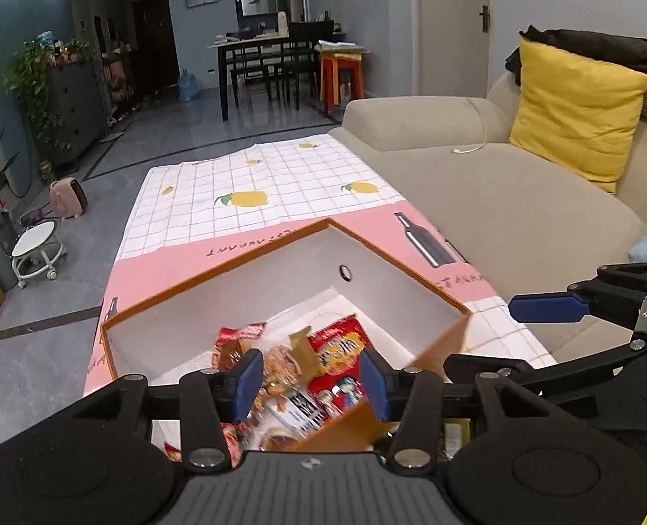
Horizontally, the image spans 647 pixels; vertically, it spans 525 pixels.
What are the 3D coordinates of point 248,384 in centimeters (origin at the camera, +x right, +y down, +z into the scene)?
(-2.5, 4.1, 11.1)

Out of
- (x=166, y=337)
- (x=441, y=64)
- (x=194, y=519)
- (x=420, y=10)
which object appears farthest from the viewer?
(x=441, y=64)

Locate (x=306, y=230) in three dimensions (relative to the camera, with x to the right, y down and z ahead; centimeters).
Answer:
(-1.9, -3.8, 40.6)

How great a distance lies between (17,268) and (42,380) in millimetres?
718

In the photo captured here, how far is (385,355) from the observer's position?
0.389m

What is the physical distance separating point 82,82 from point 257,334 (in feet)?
11.574

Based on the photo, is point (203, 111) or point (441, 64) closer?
point (441, 64)

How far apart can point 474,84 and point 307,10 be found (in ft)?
7.578

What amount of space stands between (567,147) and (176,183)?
1.087 meters

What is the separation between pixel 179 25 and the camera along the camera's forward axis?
3.598 meters

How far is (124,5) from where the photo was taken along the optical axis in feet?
12.178

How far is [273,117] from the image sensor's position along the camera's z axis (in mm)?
2864

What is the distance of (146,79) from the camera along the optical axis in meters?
4.427

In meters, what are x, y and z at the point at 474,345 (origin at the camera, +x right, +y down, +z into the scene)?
(0.187, 0.100, 0.394)

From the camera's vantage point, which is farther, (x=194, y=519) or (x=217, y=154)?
(x=217, y=154)

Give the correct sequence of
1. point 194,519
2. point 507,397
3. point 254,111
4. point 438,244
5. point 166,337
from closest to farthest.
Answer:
1. point 194,519
2. point 507,397
3. point 166,337
4. point 438,244
5. point 254,111

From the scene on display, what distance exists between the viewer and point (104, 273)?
3.919ft

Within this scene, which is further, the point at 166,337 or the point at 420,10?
the point at 420,10

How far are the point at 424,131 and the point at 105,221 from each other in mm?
1541

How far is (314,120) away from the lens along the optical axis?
2.710 metres

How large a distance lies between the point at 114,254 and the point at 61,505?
151.7cm

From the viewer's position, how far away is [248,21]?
3.940 m

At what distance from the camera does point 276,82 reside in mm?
3576
